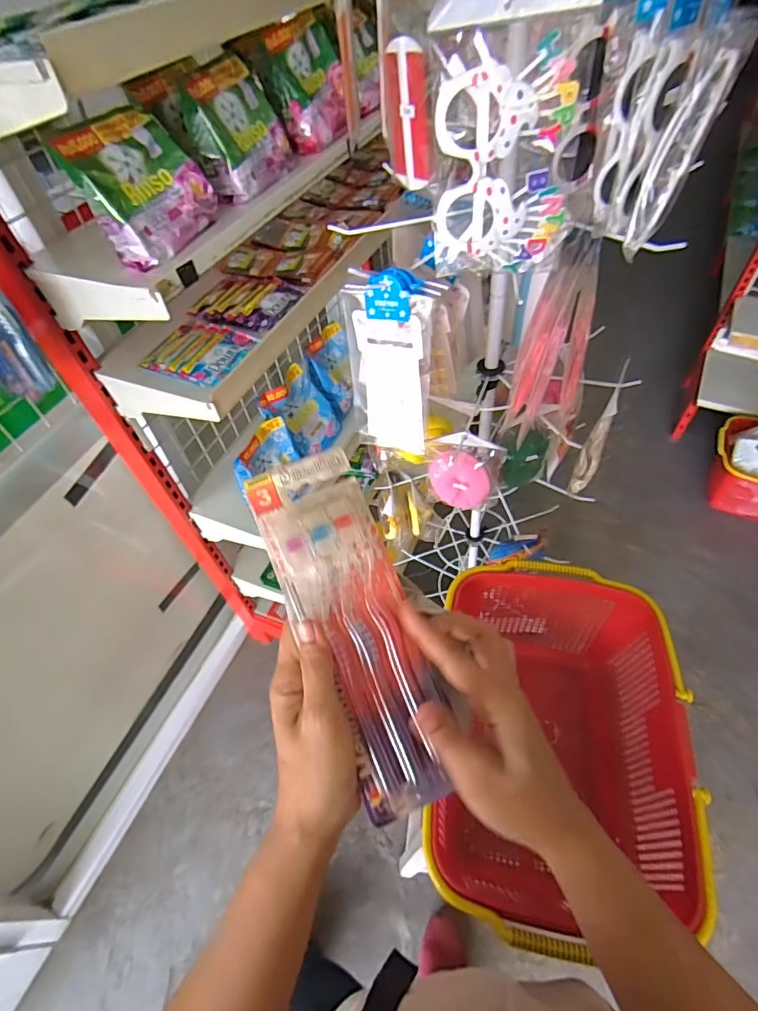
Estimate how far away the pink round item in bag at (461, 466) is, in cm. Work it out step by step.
Endpoints: (466, 431), (466, 511)
True size ≈ 11.1 cm
Size in the image = 511 - 431 = 80 px
Focal length ≈ 500 px
Depth = focal length * true size / size in the image = 500 * 11.1 / 80 = 69.4 cm
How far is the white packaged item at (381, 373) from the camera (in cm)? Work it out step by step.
Endpoints: (389, 269), (380, 449)
True size ≈ 21.4 cm
Size in the image = sqrt((389 - 380)^2 + (449 - 269)^2) = 180 px
Depth = focal length * true size / size in the image = 500 * 21.4 / 180 = 59.4 cm
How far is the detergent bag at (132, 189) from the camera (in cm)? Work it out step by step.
Endpoints: (90, 119), (181, 252)
True size ≈ 18.6 cm
Size in the image = sqrt((181 - 90)^2 + (252 - 119)^2) = 161 px
Depth = focal length * true size / size in the image = 500 * 18.6 / 161 = 57.8 cm
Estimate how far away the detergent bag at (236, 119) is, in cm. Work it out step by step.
Endpoints: (197, 68), (265, 190)
True size ≈ 18.7 cm
Size in the image = sqrt((265 - 197)^2 + (190 - 68)^2) = 140 px
Depth = focal length * true size / size in the image = 500 * 18.7 / 140 = 66.8 cm
